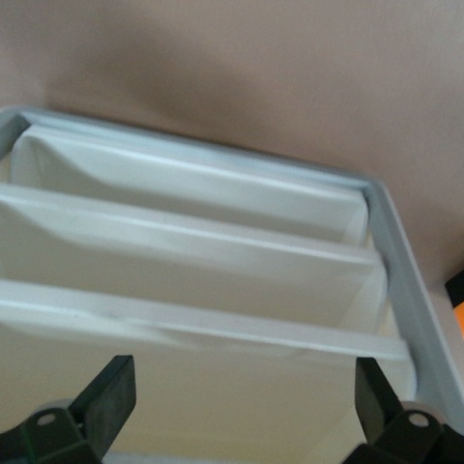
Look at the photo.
the drawer at (151, 359) distance to camera = 19.6 cm
left or right the drawer at (151, 359) = left
